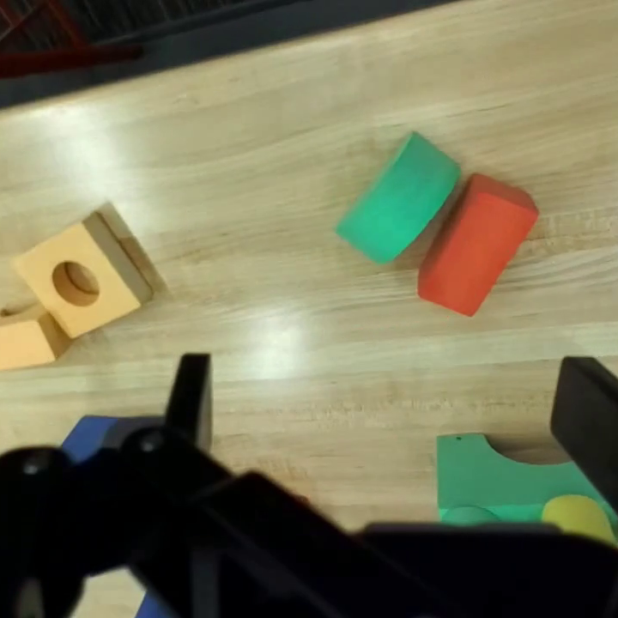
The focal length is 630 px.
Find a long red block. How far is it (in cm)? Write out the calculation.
Position in the image: (484, 233)
Edge pixels: (442, 305), (510, 186)
Size in the image = sqrt((510 - 442)^2 + (305 - 186)^2) = 137 px
True size ≈ 8.0 cm
Depth = focal length * true size / size in the image = 630 * 8.0 / 137 = 36.8 cm
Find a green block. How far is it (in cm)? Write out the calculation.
Position in the image: (396, 209)
Edge pixels: (361, 251), (441, 152)
Size in the image = sqrt((441 - 361)^2 + (251 - 152)^2) = 127 px
True size ≈ 7.5 cm
Depth = focal length * true size / size in the image = 630 * 7.5 / 127 = 37.2 cm
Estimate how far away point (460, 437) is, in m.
0.48
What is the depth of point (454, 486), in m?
0.44
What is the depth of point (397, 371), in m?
0.47
